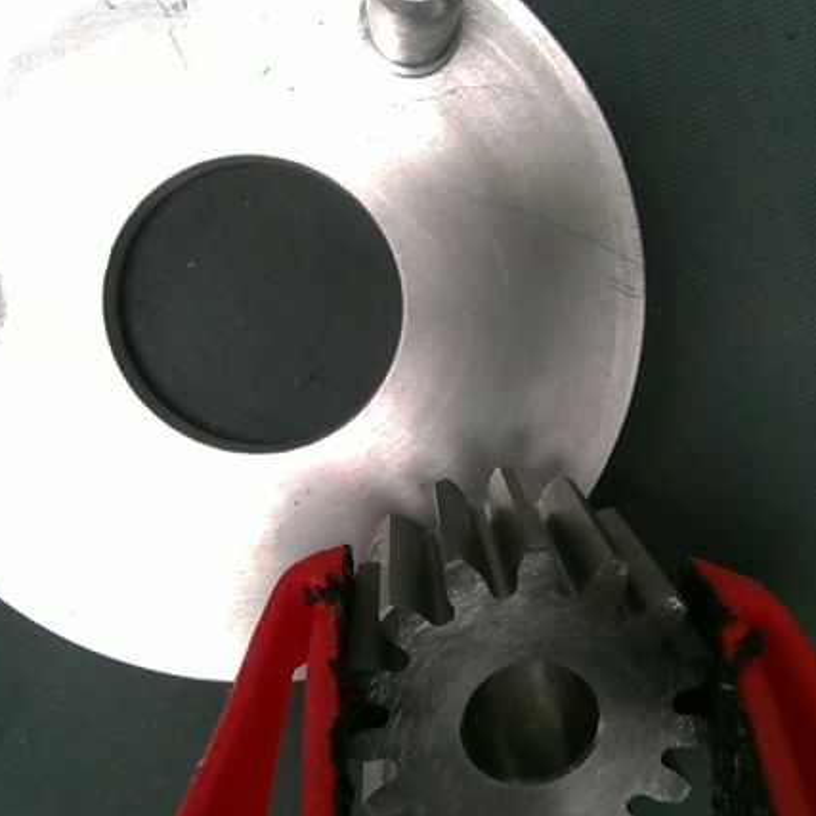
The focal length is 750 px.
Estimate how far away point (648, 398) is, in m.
0.139
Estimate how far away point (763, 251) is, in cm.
13.7
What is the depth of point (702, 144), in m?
0.133
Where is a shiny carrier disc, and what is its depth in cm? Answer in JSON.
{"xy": [69, 106], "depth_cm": 11.5}
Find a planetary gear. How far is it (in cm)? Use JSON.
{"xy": [530, 698], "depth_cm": 8.5}
